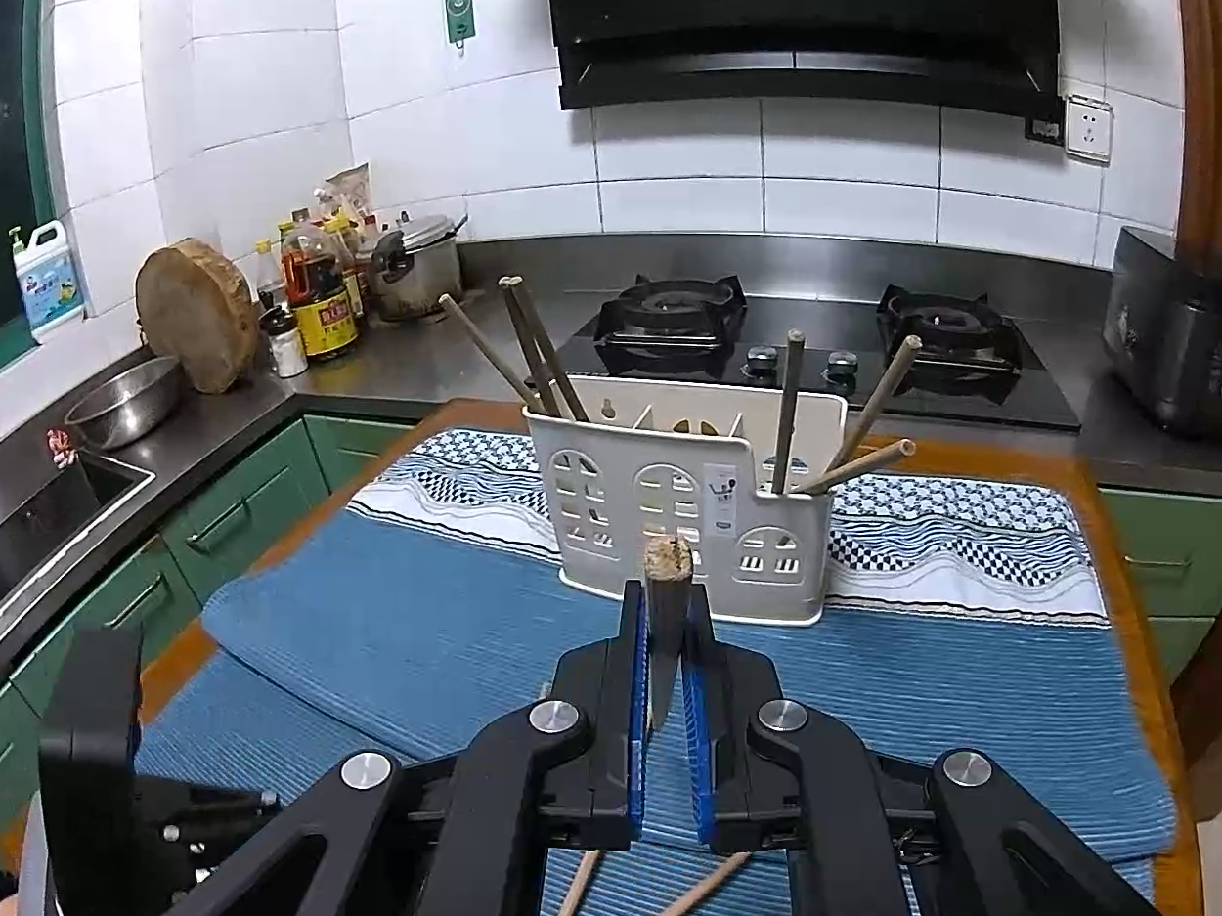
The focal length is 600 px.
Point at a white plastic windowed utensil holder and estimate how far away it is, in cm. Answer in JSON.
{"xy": [666, 458], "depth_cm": 34.2}
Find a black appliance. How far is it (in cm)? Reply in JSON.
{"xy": [1165, 338], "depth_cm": 56.0}
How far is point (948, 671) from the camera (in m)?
0.333
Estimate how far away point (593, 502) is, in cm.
38.6
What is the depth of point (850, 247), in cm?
102.1
